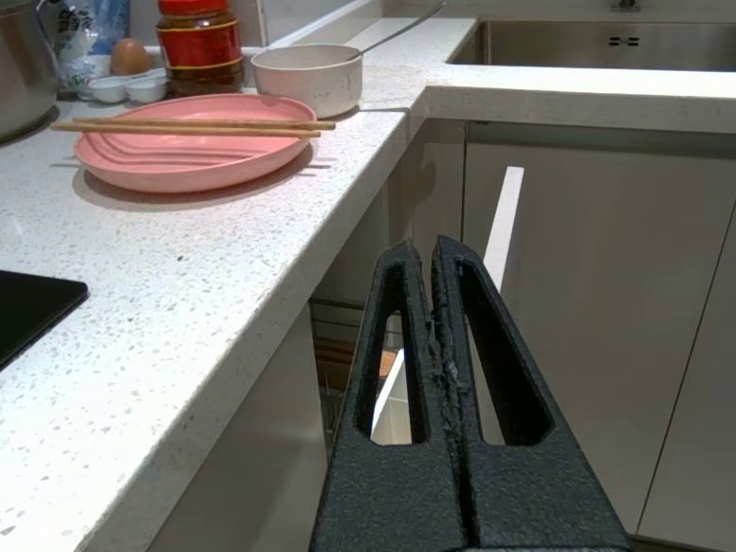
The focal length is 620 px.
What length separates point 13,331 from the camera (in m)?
0.320

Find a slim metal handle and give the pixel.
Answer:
[412,26]

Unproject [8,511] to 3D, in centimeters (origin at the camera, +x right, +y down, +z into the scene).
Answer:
(-13.6, 8.9, 23.1)

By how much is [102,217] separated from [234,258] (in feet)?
0.421

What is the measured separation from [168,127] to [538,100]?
1.334 feet

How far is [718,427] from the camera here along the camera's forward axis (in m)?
0.885

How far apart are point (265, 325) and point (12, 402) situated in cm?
12.9

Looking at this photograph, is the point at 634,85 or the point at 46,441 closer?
the point at 46,441

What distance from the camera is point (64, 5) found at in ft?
2.459

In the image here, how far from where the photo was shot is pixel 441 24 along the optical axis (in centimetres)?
105.0

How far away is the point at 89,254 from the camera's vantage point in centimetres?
40.2

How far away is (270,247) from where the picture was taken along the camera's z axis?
1.317 ft

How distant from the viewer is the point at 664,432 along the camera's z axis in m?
0.921

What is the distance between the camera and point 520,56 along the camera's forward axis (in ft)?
3.643

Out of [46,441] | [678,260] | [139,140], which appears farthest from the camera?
[678,260]

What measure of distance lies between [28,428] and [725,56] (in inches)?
44.60

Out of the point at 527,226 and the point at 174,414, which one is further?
the point at 527,226

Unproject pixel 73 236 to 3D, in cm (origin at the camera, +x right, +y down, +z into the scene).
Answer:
(-20.3, -2.7, 42.4)
